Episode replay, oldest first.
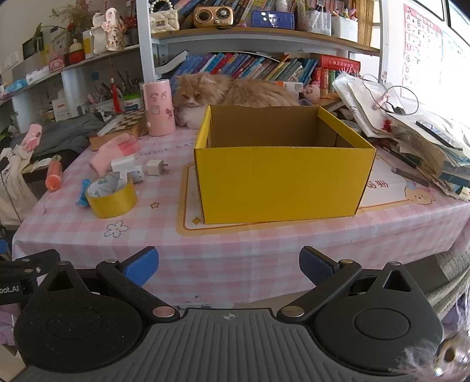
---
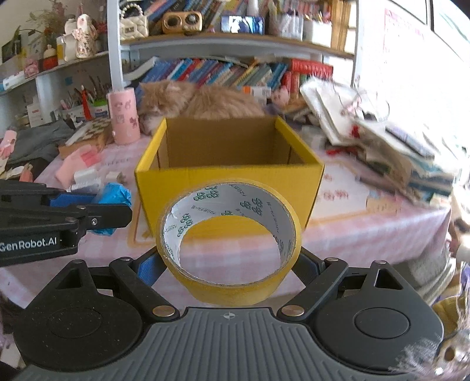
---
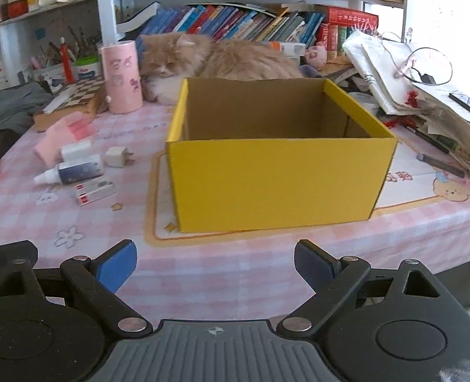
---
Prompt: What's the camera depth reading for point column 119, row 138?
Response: 49.8 centimeters

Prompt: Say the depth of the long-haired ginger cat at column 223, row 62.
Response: 56.4 centimeters

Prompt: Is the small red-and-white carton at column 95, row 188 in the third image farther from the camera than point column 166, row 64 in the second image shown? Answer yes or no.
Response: no

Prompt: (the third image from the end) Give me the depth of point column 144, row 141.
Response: 59.1 centimeters

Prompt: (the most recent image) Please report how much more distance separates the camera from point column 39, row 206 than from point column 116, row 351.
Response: 29.0 centimeters

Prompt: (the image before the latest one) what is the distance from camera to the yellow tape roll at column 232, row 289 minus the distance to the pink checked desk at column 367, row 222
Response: -25.8 centimeters

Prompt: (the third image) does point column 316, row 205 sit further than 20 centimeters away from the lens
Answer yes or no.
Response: yes

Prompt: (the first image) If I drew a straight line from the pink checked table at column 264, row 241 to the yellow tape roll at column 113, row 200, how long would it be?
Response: 23.9 centimeters

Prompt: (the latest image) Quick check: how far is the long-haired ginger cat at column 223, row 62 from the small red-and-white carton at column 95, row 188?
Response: 38.8 centimeters

